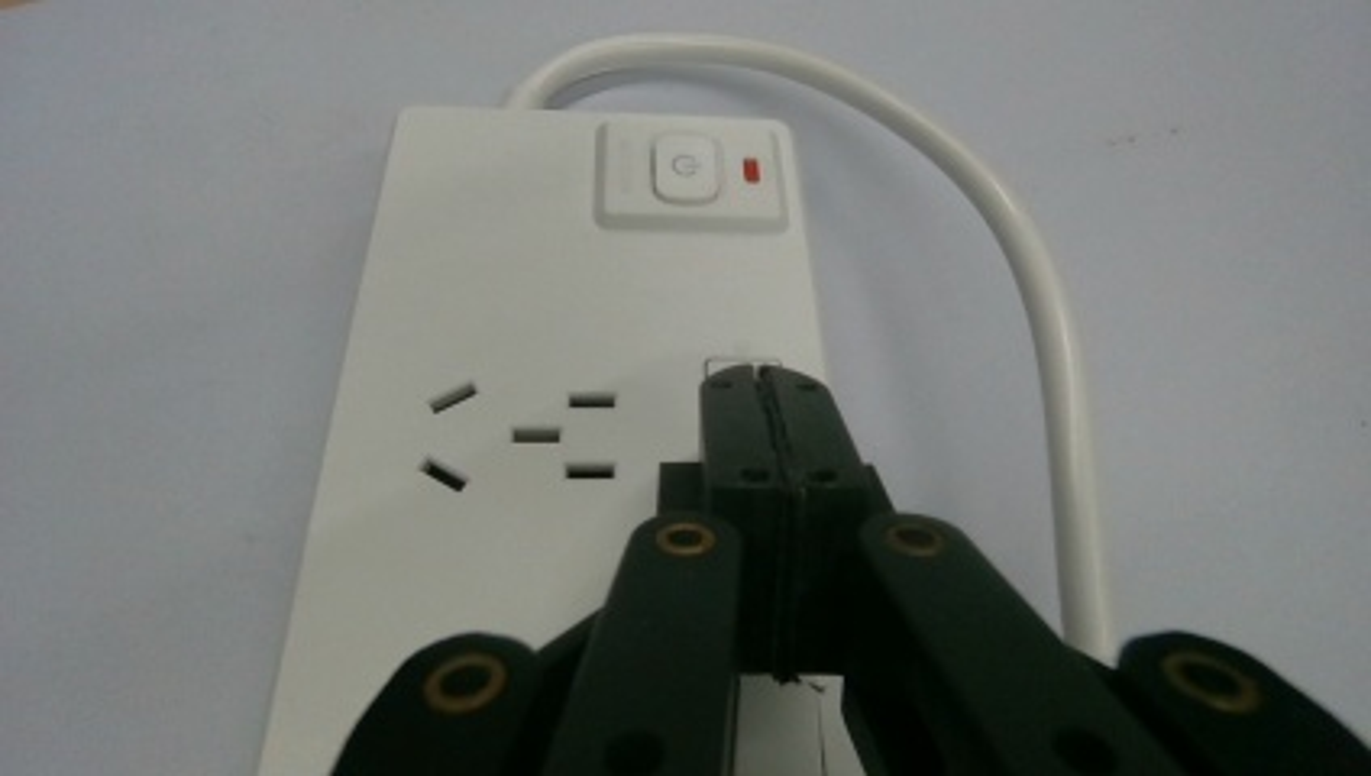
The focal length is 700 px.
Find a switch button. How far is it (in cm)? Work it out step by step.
Position in the image: (683, 166)
Edge pixels: (654, 168), (716, 168)
Size in the image = 716 - 654 = 62 px
Physical size ~ 1.3 cm
Distance = focal length * physical size / size in the image = 700 * 1.3 / 62 = 14.7 cm
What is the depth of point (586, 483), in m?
0.11
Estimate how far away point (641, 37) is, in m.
0.18
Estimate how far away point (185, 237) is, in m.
0.16
